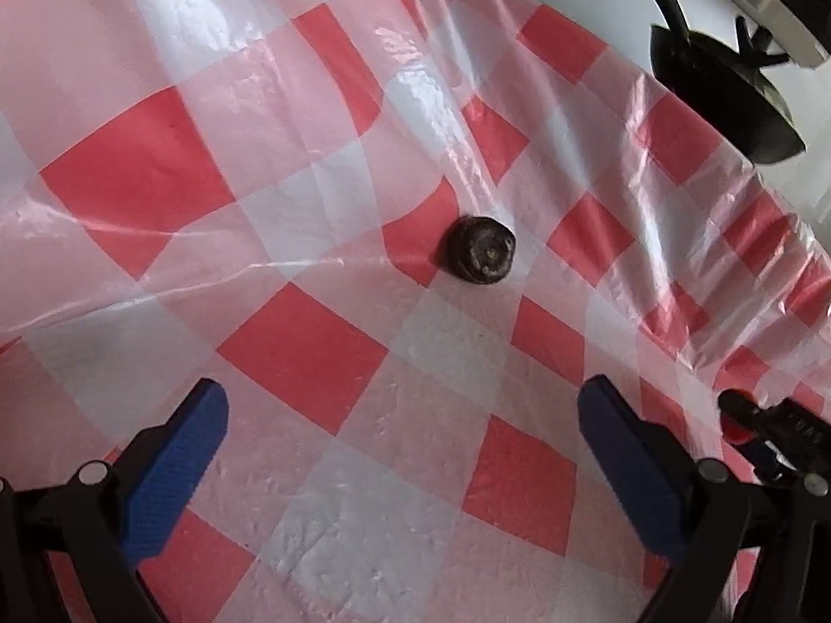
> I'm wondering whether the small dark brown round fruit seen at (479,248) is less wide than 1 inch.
no
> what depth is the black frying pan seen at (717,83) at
Somewhere near 39.2 centimetres.
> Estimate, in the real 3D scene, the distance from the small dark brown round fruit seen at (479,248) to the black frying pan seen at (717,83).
Roughly 43.0 centimetres.
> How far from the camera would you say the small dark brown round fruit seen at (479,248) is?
I'd say 25.3 centimetres.
